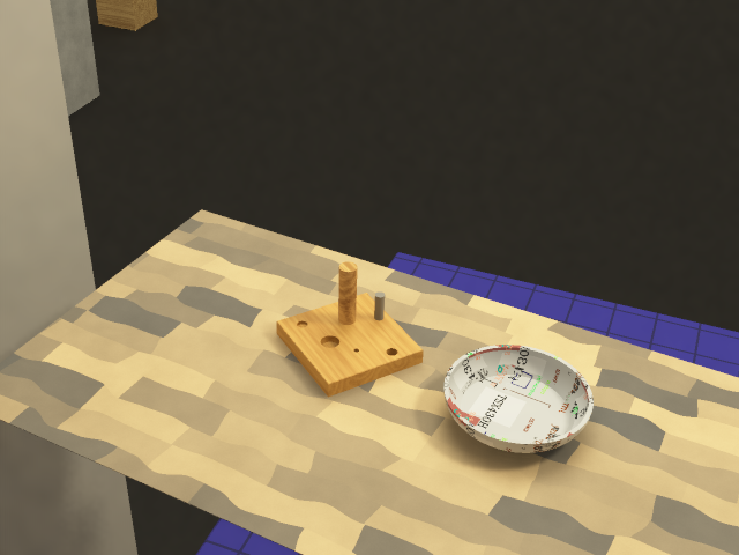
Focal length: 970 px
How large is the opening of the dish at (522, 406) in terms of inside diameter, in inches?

approximately 4.0in

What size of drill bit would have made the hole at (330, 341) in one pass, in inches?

approximately 0.6in

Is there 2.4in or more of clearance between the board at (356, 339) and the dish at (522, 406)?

no

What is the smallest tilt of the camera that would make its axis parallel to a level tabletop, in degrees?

approximately 35 degrees

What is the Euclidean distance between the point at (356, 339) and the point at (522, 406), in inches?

approximately 5.5in

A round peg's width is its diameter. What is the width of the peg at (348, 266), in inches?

approximately 0.6in

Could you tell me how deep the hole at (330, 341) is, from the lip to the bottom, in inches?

approximately 0.2in

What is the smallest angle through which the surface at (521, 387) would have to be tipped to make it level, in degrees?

approximately 0 degrees

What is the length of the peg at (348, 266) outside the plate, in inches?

approximately 2.0in

